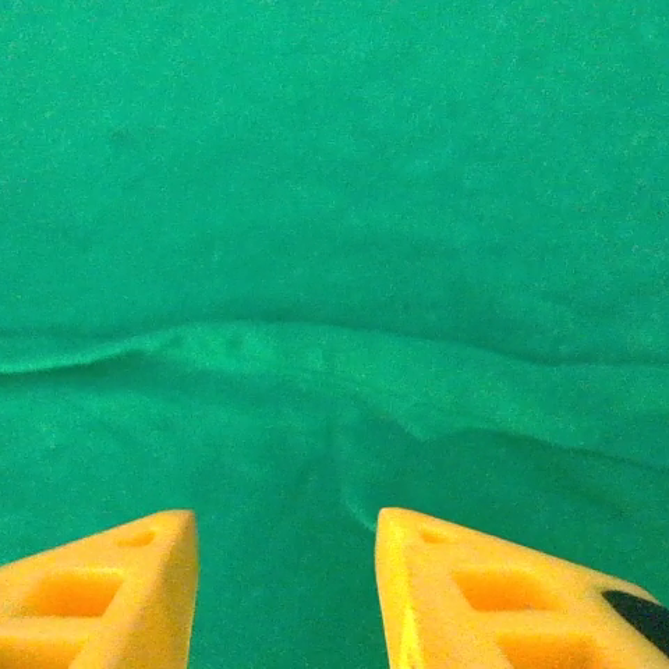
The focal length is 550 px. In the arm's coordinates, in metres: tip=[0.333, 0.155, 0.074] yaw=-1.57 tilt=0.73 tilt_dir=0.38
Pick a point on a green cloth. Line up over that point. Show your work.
Green cloth: pixel (283, 271)
Spot straight below the gripper: (348, 506)
Gap right in the picture ≈ -0.017 m
Gap up in the picture ≈ 0.065 m
Picture right, in the arm's axes = (cos(yaw), sin(yaw)) = (cos(-1.57), sin(-1.57)) = (0.001, -1.000)
Picture up, in the arm's axes = (-sin(yaw), cos(yaw)) = (1.000, 0.001)
Move = gap right * picture right + gap up * picture up = -0.017 * (0.001, -1.000) + 0.065 * (1.000, 0.001) = (0.065, 0.017) m
New position = tip + move = (0.333, 0.155) + (0.065, 0.017) = (0.398, 0.172) m
Length of the move = sqrt(0.065^2 + 0.017^2) = 0.067 m
Lined up already (within 0.02 m)? 0.067 >= 0.02, so no
